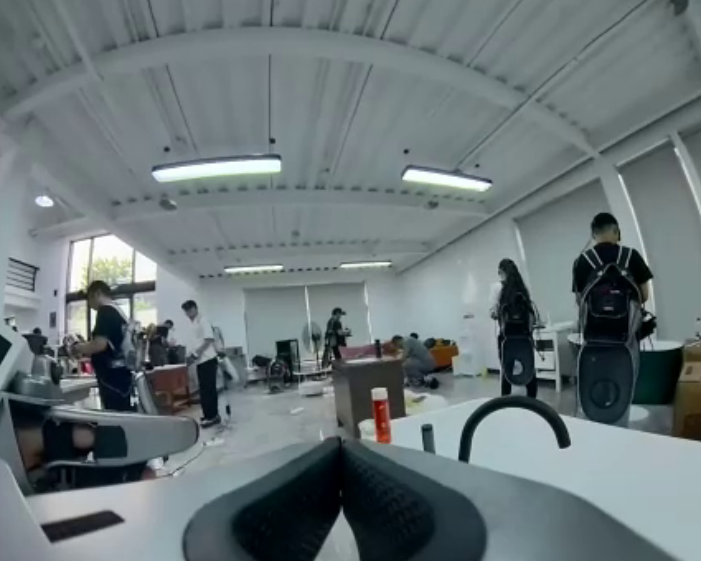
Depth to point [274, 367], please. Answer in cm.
I'd say 545.9 cm.
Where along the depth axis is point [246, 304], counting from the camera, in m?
5.842 m, roughly.
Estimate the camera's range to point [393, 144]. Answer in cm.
Looks like 284.7 cm.
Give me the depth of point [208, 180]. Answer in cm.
Approximately 293.1 cm.
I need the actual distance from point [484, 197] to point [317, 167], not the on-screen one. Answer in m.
About 3.034 m apart.
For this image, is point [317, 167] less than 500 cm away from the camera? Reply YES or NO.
YES.
